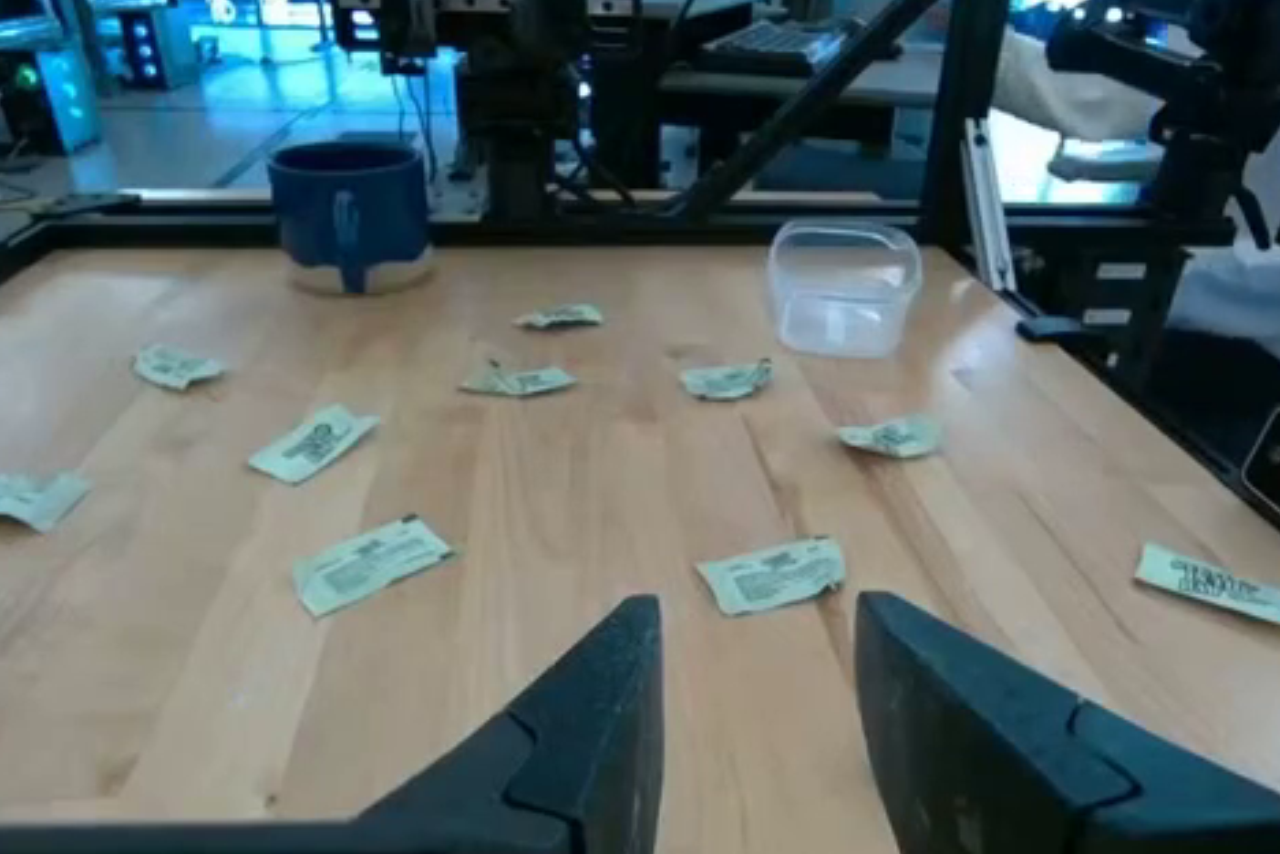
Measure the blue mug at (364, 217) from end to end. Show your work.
Physical size ~ 9.8 cm
Endpoints: (277, 217), (428, 217)
Size in pixels = 428 - 277 = 151 px
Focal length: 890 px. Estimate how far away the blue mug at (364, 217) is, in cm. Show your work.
Distance = focal length * physical size / size in pixels = 890 * 9.8 / 151 = 57.8 cm
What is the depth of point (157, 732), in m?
0.285
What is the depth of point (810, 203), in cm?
81.5
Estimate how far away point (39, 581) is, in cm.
34.8
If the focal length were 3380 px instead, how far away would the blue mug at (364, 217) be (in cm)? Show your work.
Distance = focal length * physical size / size in pixels = 3380 * 9.8 / 151 = 219.4 cm
